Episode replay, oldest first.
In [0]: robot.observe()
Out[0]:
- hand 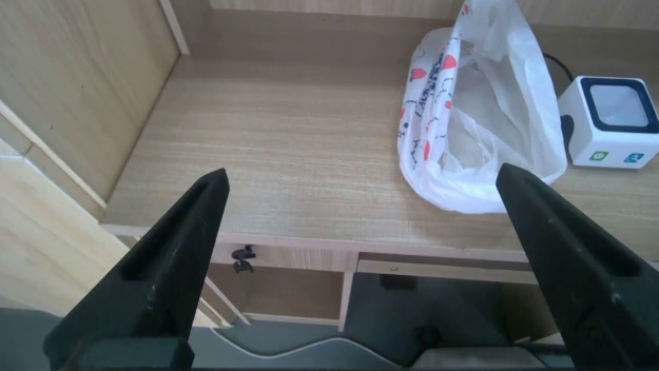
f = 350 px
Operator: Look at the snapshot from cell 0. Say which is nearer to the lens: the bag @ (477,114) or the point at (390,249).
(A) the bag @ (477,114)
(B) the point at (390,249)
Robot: (B)
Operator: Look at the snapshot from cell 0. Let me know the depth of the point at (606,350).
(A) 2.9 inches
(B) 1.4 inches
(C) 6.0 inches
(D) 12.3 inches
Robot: (A)
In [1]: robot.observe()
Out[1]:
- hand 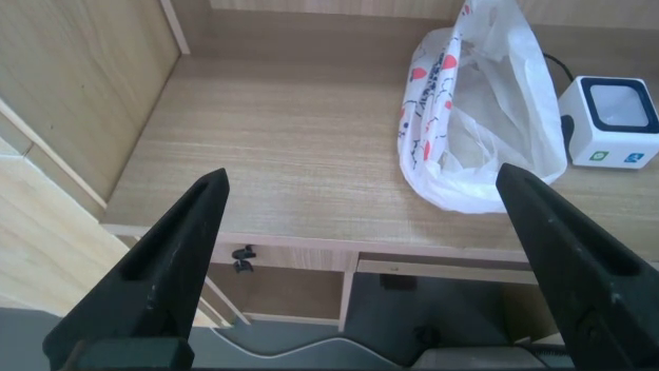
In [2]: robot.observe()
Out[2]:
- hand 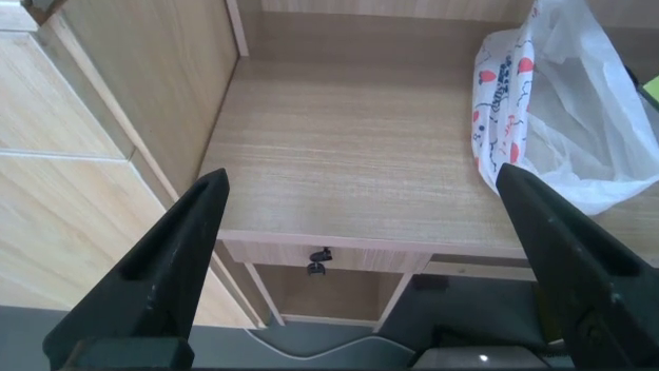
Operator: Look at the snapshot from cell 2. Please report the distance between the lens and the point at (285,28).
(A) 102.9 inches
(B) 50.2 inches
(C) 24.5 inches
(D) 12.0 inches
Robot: (C)
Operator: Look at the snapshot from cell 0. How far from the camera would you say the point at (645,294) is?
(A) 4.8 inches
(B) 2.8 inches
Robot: (B)
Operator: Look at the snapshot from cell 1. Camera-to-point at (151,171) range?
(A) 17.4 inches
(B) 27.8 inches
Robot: (A)
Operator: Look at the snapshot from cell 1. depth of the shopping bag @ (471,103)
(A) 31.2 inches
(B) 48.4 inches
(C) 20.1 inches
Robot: (C)
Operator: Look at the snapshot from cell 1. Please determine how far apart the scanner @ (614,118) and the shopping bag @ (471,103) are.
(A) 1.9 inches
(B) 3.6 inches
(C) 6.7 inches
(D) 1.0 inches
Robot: (C)
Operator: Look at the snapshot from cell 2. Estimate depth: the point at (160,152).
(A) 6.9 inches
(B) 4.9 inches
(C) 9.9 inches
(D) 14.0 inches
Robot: (D)
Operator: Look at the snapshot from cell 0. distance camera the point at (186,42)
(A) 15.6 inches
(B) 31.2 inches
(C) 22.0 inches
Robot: (C)
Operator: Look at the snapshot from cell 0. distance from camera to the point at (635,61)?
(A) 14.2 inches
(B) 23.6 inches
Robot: (B)
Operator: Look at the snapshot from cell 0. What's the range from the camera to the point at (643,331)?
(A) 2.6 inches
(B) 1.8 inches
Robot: (A)
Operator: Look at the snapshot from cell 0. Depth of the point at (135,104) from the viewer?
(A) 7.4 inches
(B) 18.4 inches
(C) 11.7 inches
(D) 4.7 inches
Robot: (B)
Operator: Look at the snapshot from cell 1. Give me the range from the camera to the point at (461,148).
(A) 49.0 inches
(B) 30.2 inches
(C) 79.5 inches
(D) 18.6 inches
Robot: (D)
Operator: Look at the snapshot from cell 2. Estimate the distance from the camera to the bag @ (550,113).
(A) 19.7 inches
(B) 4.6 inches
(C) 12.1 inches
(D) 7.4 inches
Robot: (A)
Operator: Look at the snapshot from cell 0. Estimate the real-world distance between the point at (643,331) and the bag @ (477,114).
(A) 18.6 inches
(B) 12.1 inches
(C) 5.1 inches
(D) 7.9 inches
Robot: (A)
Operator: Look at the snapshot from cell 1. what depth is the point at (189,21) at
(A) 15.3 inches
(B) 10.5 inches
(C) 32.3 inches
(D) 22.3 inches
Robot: (D)
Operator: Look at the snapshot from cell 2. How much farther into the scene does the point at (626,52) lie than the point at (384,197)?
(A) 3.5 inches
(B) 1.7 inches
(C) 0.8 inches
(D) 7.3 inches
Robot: (D)
